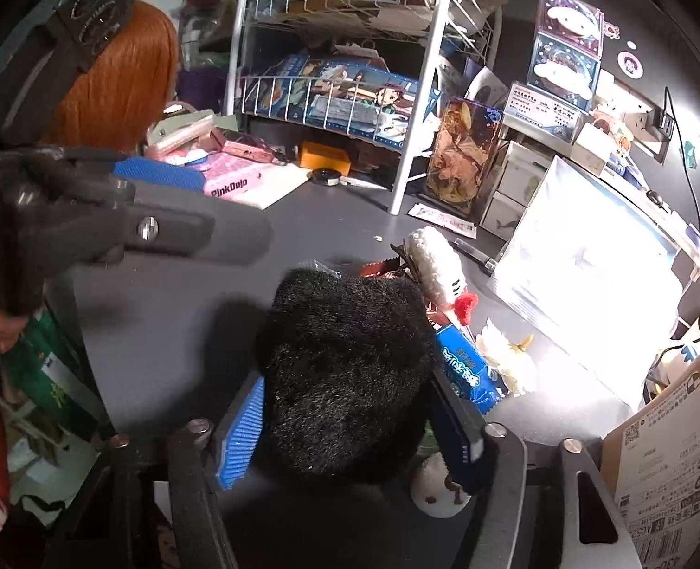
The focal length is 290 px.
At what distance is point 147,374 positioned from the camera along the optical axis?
13.0cm

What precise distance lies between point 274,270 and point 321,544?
187 millimetres

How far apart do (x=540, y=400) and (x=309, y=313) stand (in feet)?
0.571

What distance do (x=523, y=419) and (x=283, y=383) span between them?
0.155 metres

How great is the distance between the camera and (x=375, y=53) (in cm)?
29.9

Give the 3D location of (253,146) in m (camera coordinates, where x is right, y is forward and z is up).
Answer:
(-0.130, 0.344, 0.191)

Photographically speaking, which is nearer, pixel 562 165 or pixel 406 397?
pixel 406 397

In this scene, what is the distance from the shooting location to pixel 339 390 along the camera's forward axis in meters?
0.097

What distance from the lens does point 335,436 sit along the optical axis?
0.311ft

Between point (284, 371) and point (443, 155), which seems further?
point (443, 155)

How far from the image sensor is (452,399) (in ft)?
0.291

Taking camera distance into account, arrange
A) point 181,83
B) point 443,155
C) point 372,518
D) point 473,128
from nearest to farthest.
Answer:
point 372,518 → point 473,128 → point 443,155 → point 181,83

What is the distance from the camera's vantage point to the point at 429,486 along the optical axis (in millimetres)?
97

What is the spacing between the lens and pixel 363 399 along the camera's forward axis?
97 mm

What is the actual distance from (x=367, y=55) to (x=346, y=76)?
0.051 m

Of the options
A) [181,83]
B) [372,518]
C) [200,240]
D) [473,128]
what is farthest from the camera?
[181,83]

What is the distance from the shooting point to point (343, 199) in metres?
0.335

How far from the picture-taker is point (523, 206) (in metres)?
0.300

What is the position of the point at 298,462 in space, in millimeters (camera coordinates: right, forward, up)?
(-19, 93, -68)

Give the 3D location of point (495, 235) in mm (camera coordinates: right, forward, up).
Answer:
(192, 341, 67)

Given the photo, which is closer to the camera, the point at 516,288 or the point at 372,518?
the point at 372,518

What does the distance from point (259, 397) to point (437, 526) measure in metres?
0.106

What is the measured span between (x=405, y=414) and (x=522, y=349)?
10.6cm
